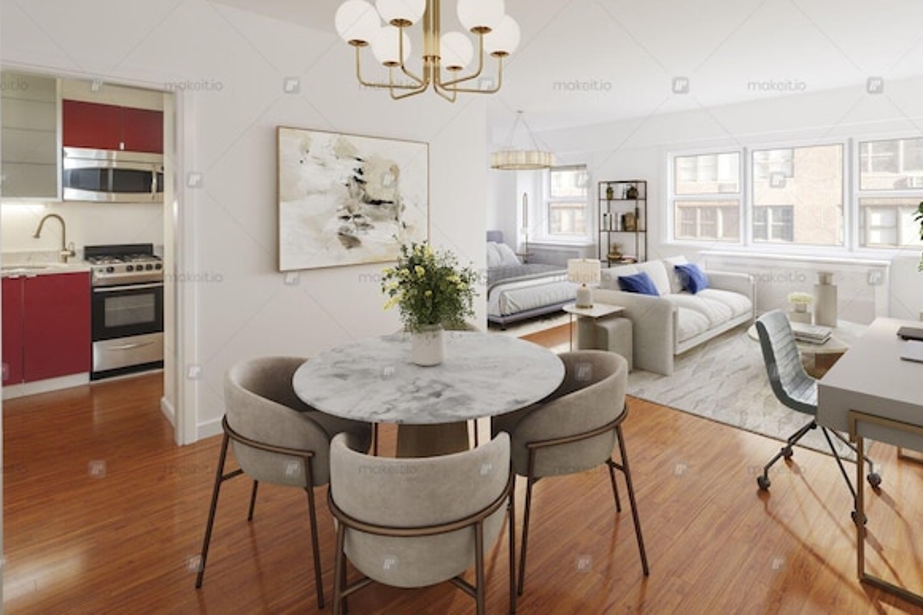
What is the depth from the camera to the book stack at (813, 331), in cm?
390.6
